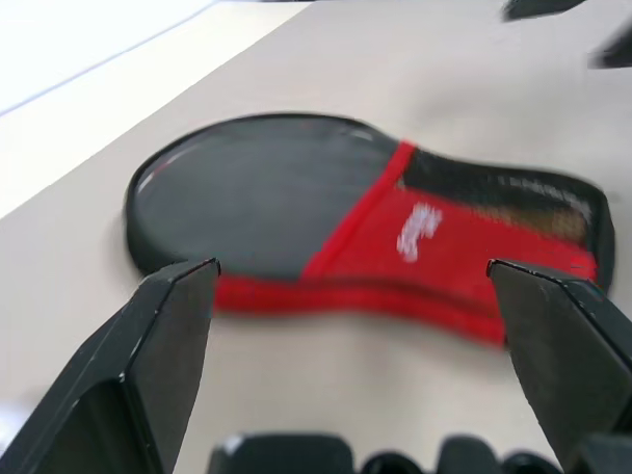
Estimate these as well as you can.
[request] If you measured from the camera, how much farther would the spot at (529,240) be than the spot at (415,390)?
(A) 10 millimetres (B) 49 millimetres (C) 28 millimetres (D) 16 millimetres
[reply] (C) 28 millimetres
[request] Need depth of the spot at (558,432) from the camera.
(A) 73 millimetres (B) 41 millimetres
[reply] (A) 73 millimetres
[request] Does the spot at (591,272) or the spot at (37,198) sit farther from the camera?
(A) the spot at (37,198) (B) the spot at (591,272)
[reply] (A) the spot at (37,198)
[request] At what distance from the camera does the spot at (165,34) appear?
(A) 694 millimetres (B) 382 millimetres (C) 210 millimetres
[reply] (A) 694 millimetres
[request] Would you say the spot at (125,440) lies more than 30 millimetres from where the camera is?
(A) No (B) Yes
[reply] (B) Yes
